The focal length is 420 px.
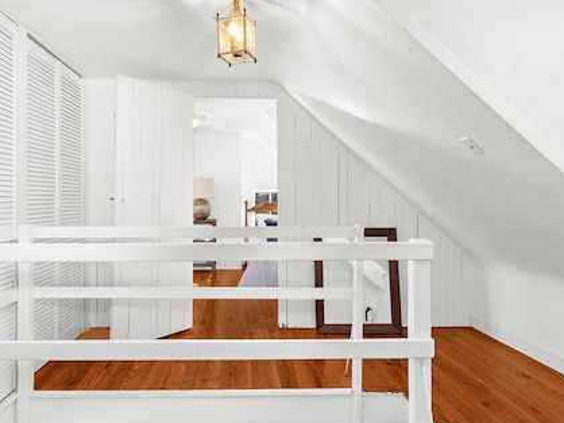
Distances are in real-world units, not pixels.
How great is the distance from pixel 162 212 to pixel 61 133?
879 millimetres

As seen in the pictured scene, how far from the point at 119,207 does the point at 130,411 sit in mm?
1314

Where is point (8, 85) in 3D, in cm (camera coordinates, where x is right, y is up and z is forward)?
(-145, 67, 215)

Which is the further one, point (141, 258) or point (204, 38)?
point (204, 38)

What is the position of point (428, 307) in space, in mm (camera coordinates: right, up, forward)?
(426, -281, 1254)

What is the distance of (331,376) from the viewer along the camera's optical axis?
8.03ft

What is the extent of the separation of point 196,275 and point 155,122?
9.68 ft

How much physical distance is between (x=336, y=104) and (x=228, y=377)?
5.90 feet

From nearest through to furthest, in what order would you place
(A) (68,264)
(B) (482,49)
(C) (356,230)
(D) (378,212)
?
(B) (482,49)
(C) (356,230)
(A) (68,264)
(D) (378,212)

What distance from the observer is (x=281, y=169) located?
3297 mm

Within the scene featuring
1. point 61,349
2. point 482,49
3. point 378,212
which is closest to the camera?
point 61,349

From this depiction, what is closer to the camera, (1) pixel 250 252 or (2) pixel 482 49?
(1) pixel 250 252

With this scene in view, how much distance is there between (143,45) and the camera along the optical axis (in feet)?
8.29

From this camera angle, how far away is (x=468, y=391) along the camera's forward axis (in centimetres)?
226

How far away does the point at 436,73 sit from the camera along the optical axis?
1.66m

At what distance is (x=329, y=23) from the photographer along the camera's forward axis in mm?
1946

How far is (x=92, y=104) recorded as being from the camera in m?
3.27

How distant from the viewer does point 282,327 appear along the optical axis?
3.30 m

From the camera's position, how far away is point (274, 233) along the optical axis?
7.35ft

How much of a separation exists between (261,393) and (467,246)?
1996 mm

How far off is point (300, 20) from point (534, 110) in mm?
1154

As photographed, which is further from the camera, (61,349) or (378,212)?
(378,212)

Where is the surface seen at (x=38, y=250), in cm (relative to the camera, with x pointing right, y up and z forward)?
(-70, -11, 117)
